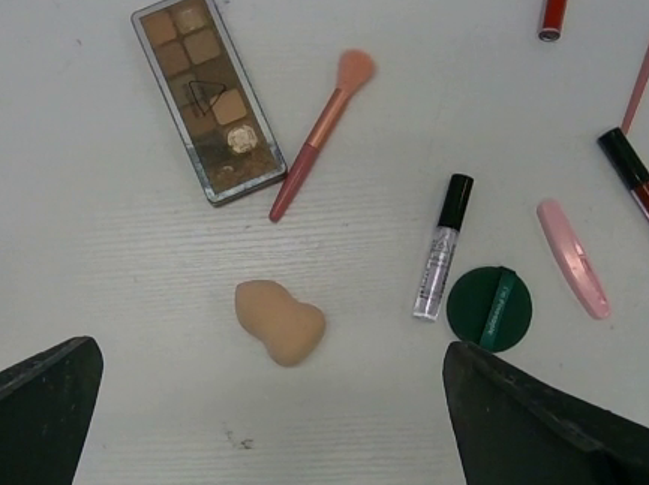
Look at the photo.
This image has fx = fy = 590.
**Question:** To slide the dark-green disc away from the brown palette, which way do I push it, right or left, from the camera's view?
**Answer:** right

**Question:** With the picture turned half a revolution, where would the gripper lie relative to the dark-green disc, left or right?
**Answer:** right

**Question:** Suppose someone pokes the brown palette so it slides right in the picture; does it go away from the centre or toward the centre of the frame?
**Answer:** toward the centre

